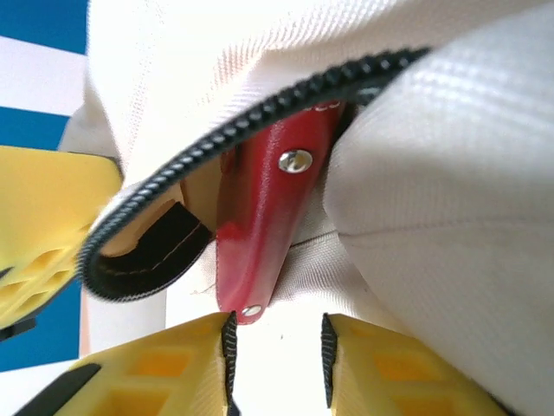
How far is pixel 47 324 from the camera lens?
0.552 m

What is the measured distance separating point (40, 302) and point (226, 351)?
75mm

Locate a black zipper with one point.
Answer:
[260,121]

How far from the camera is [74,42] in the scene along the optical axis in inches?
22.19

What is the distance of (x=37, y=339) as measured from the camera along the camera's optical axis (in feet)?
1.791

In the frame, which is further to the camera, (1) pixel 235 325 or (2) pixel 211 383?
(1) pixel 235 325

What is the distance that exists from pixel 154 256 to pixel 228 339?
0.102 feet

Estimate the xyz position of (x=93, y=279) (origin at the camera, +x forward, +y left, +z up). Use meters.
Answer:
(0.080, 0.043, -0.017)

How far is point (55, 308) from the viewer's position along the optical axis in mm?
557

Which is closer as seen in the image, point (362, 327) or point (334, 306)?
point (362, 327)

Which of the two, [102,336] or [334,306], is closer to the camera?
[334,306]

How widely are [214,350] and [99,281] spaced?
0.033 metres

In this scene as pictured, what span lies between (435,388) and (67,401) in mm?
61

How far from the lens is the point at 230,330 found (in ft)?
0.299

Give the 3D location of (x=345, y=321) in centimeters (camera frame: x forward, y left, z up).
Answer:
(8.4, -1.8, -2.9)

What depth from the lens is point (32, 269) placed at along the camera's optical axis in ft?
0.302

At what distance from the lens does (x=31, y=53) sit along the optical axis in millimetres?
534

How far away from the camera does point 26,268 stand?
8.9cm
